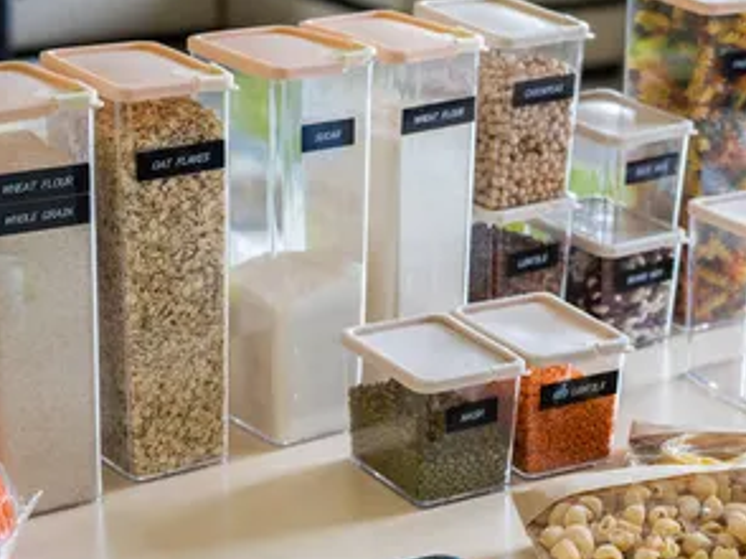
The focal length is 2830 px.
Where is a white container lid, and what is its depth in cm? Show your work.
Pixel: (503, 19)
Edge pixels: (412, 8), (589, 34)
Span in the image = √((589 - 412)² + (34 - 8)²) = 179 px
Real span ≈ 12.0 cm
Depth = focal length × real span / span in the image = 2830 × 12.0 / 179 = 189.7 cm
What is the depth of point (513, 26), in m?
1.884
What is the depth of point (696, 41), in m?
2.001
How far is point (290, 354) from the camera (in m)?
1.798
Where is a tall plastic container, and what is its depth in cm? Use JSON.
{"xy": [8, 268], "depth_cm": 163.2}
